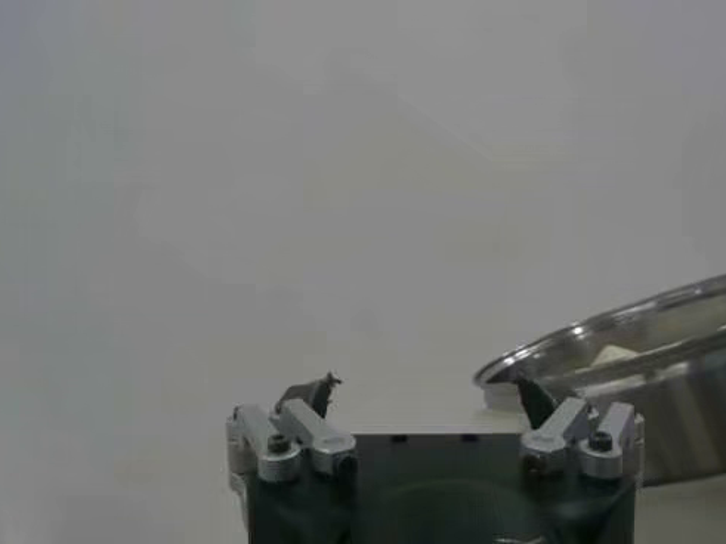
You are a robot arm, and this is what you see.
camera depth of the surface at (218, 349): 0.690 m
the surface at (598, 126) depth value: 0.832 m
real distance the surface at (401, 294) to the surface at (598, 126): 0.472 m
